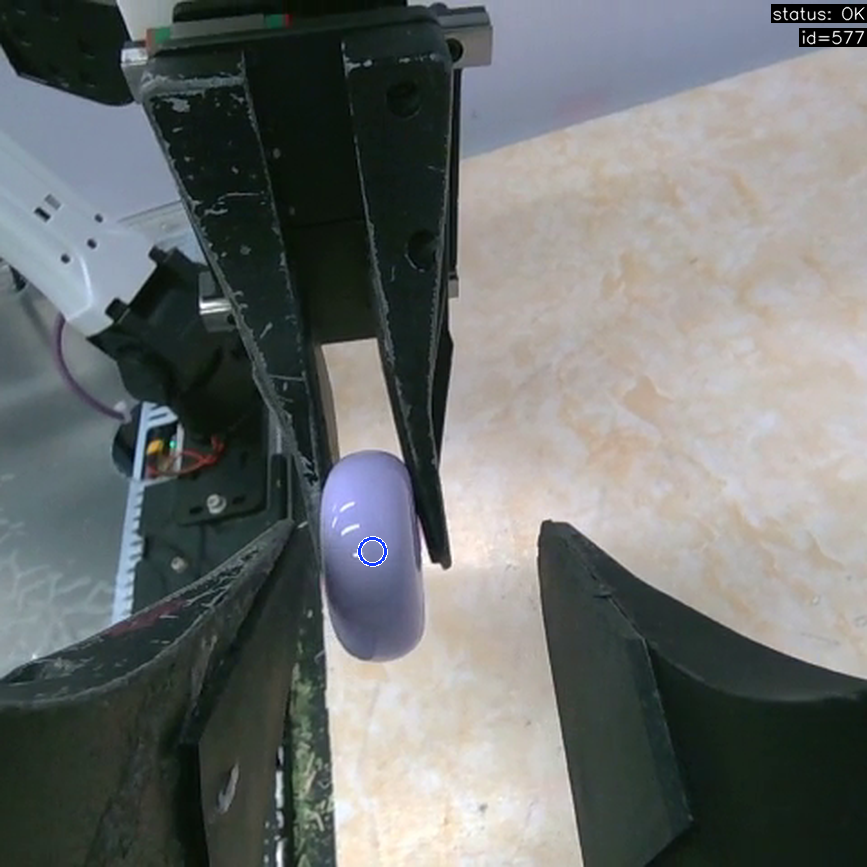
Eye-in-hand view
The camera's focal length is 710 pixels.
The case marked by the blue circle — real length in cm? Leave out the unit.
4.6
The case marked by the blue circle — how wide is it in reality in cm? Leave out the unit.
2.2
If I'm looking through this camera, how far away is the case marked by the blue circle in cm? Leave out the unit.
14.7
